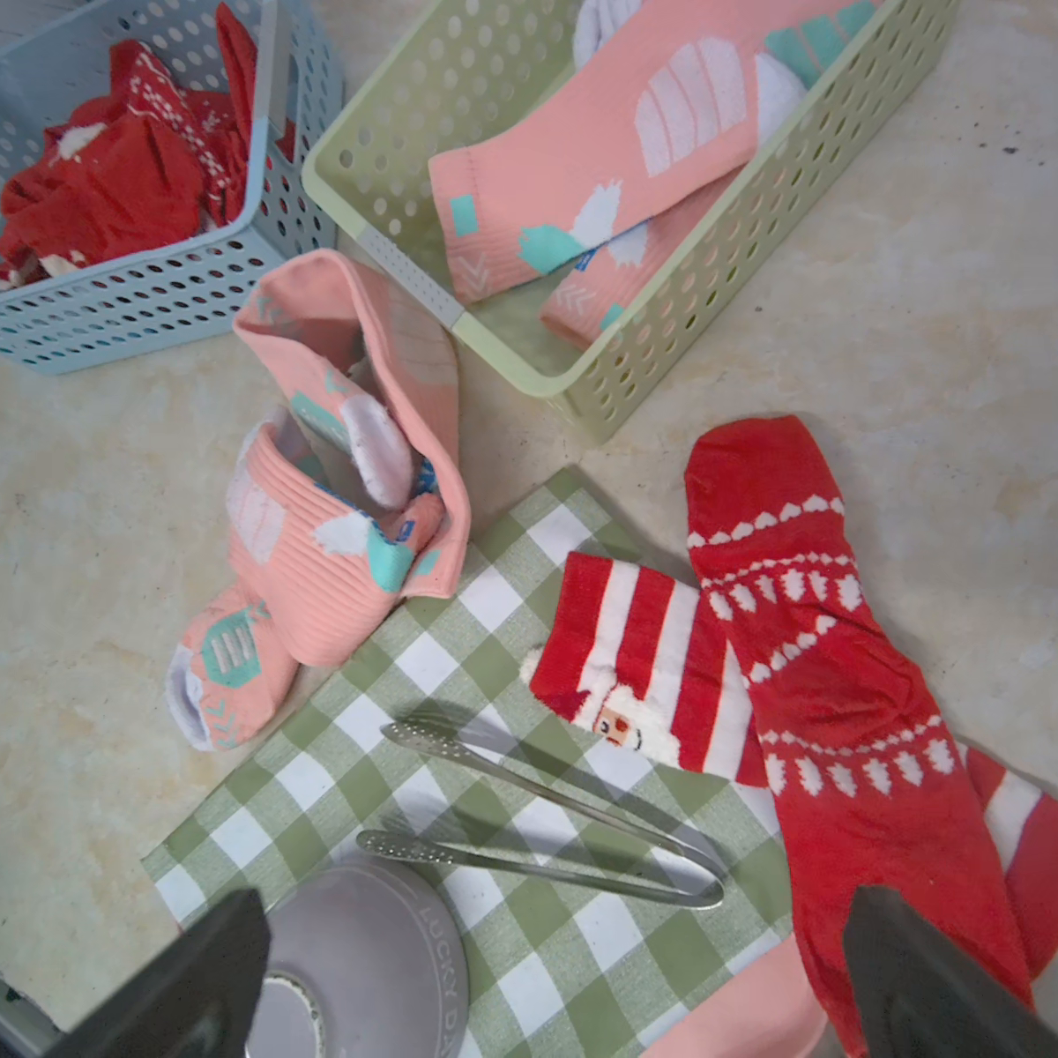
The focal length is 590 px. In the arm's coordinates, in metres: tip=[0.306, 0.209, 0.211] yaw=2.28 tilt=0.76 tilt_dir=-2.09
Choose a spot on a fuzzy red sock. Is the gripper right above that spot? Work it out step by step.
Fuzzy red sock: at (881, 813)
Spot straight below the gripper: (685, 786)
Error right in the picture ≈ 0.076 m
Error up in the picture ≈ -0.005 m
Picture right, in the arm's axes = (cos(yaw), sin(yaw)) = (cos(2.28), sin(2.28)) = (-0.651, 0.759)
Picture up, in the arm's axes = (-sin(yaw), cos(yaw)) = (-0.759, -0.651)
Move = error right × picture right + error up × picture up = 0.076 × (-0.651, 0.759) + (-0.005) × (-0.759, -0.651) = (-0.046, 0.061) m
Goal = tip + move = (0.306, 0.209) + (-0.046, 0.061) = (0.260, 0.270) m
Length of the move = √((-0.046)² + 0.061²) = 0.076 m
Lined up (within 0.02 m)? 0.076 ≥ 0.02, so no
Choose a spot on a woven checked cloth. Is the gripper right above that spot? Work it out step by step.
Woven checked cloth: at (592, 967)
Spot straight below the gripper: (685, 786)
Error right in the picture ≈ -0.044 m
Error up in the picture ≈ -0.073 m
Picture right, in the arm's axes = (cos(yaw), sin(yaw)) = (cos(2.28), sin(2.28)) = (-0.651, 0.759)
Picture up, in the arm's axes = (-sin(yaw), cos(yaw)) = (-0.759, -0.651)
Move = error right × picture right + error up × picture up = -0.044 × (-0.651, 0.759) + (-0.073) × (-0.759, -0.651) = (0.084, 0.014) m
Goal = tip + move = (0.306, 0.209) + (0.084, 0.014) = (0.390, 0.223) m
Length of the move = √(0.084² + 0.014²) = 0.085 m
Lined up (within 0.02 m)? 0.085 ≥ 0.02, so no
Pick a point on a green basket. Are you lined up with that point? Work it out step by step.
Green basket: at (480, 60)
Spot straight below the gripper: (685, 786)
Error right in the picture ≈ -0.096 m
Error up in the picture ≈ 0.367 m
Picture right, in the arm's axes = (cos(yaw), sin(yaw)) = (cos(2.28), sin(2.28)) = (-0.651, 0.759)
Picture up, in the arm's axes = (-sin(yaw), cos(yaw)) = (-0.759, -0.651)
Move = error right × picture right + error up × picture up = -0.096 × (-0.651, 0.759) + 0.367 × (-0.759, -0.651) = (-0.216, -0.312) m
Goal = tip + move = (0.306, 0.209) + (-0.216, -0.312) = (0.090, -0.103) m
Length of the move = √((-0.216)² + (-0.312)²) = 0.379 m
Lined up (within 0.02 m)? 0.379 ≥ 0.02, so no
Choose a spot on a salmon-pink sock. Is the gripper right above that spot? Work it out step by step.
Salmon-pink sock: at (657, 119)
Spot straight below the gripper: (685, 786)
Error right in the picture ≈ 0.002 m
Error up in the picture ≈ 0.300 m
Picture right, in the arm's axes = (cos(yaw), sin(yaw)) = (cos(2.28), sin(2.28)) = (-0.651, 0.759)
Picture up, in the arm's axes = (-sin(yaw), cos(yaw)) = (-0.759, -0.651)
Move = error right × picture right + error up × picture up = 0.002 × (-0.651, 0.759) + 0.300 × (-0.759, -0.651) = (-0.229, -0.194) m
Goal = tip + move = (0.306, 0.209) + (-0.229, -0.194) = (0.077, 0.015) m
Length of the move = √((-0.229)² + (-0.194)²) = 0.300 m
Lined up (within 0.02 m)? 0.300 ≥ 0.02, so no
